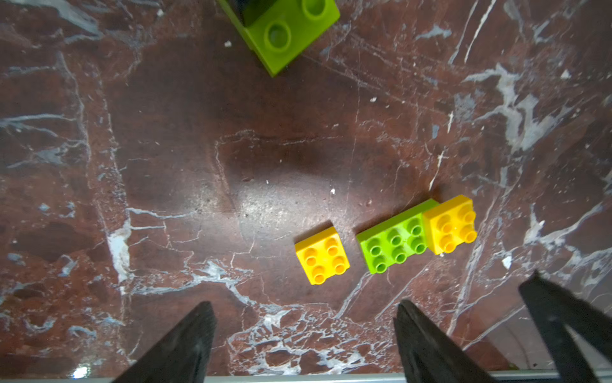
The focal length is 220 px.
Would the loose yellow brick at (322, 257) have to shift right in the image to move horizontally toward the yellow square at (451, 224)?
yes

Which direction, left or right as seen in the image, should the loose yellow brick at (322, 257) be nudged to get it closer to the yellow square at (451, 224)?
right

